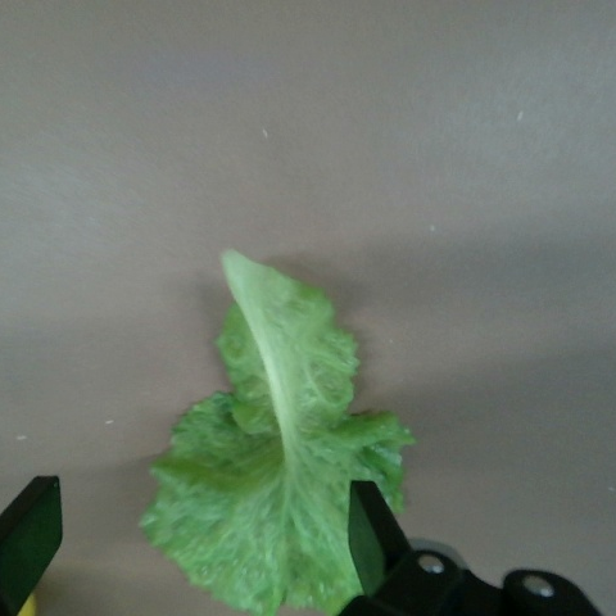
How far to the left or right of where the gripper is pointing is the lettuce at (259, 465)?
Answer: 1.9 cm right, approximately.
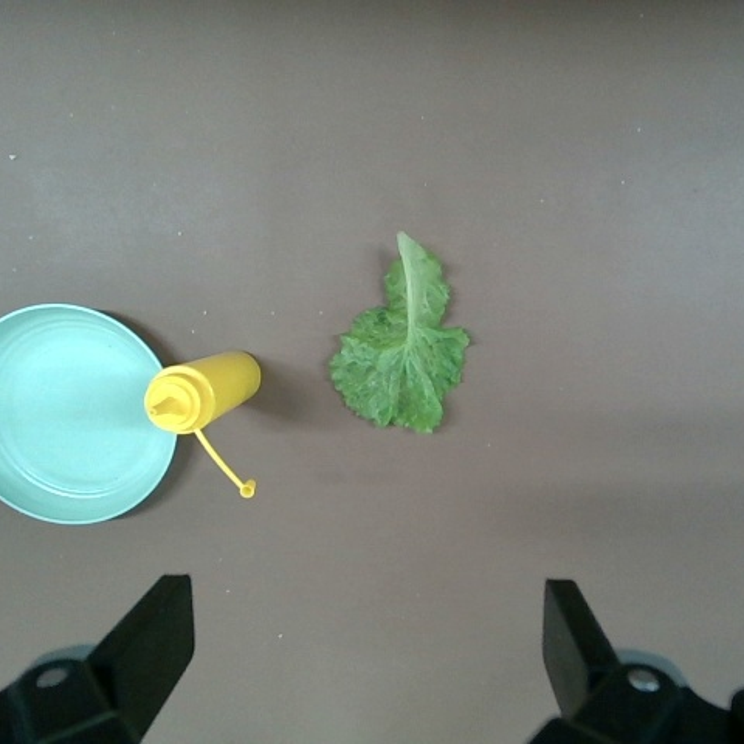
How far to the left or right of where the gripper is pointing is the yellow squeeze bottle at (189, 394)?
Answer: 13.4 cm left, approximately.
